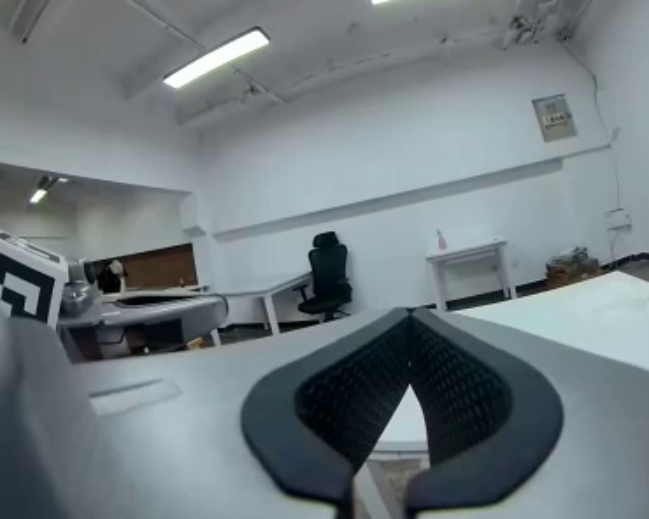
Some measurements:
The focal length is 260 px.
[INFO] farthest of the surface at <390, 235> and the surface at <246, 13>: the surface at <390, 235>
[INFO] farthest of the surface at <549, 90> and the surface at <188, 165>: the surface at <188, 165>
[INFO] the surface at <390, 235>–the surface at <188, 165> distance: 2.87 m
